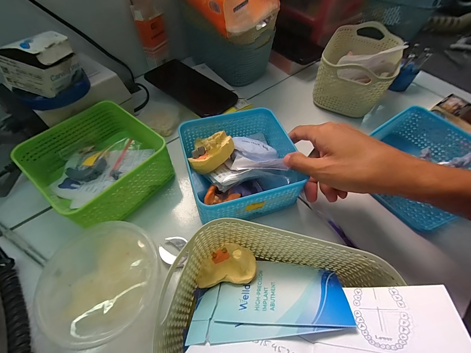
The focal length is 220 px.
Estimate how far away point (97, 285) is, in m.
0.20
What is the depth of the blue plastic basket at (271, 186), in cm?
28.2
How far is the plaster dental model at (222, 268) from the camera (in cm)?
19.9
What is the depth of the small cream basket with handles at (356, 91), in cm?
39.9
